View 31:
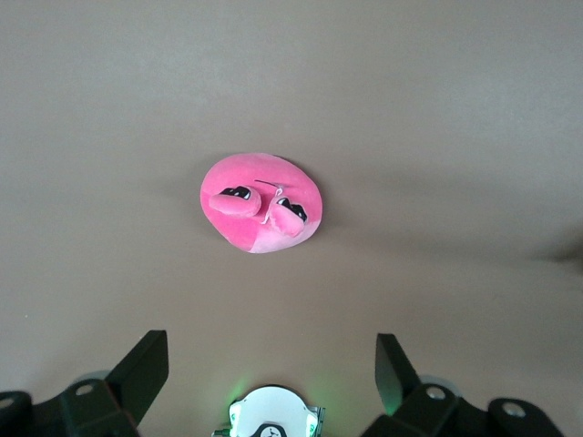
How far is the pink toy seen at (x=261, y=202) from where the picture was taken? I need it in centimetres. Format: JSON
{"result_cm": 46.1}

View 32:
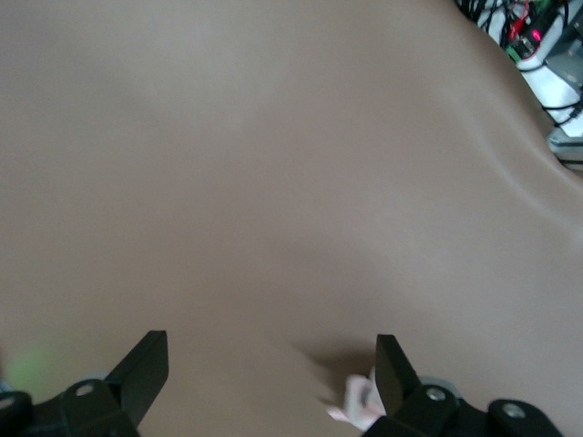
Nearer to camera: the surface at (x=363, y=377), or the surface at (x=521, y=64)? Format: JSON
{"result": "surface at (x=521, y=64)"}

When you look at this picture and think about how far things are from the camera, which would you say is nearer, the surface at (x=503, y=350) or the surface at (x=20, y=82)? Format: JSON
{"result": "surface at (x=20, y=82)"}

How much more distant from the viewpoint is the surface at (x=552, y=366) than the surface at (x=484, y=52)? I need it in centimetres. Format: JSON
{"result_cm": 12.2}

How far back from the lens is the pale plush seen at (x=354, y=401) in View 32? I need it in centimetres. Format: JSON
{"result_cm": 60.4}

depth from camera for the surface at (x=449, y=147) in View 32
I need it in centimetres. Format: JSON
{"result_cm": 57.0}

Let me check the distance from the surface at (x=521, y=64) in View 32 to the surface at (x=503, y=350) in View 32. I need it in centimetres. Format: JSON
{"result_cm": 49.6}

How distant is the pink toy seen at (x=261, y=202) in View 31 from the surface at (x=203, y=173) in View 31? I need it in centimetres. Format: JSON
{"result_cm": 19.4}

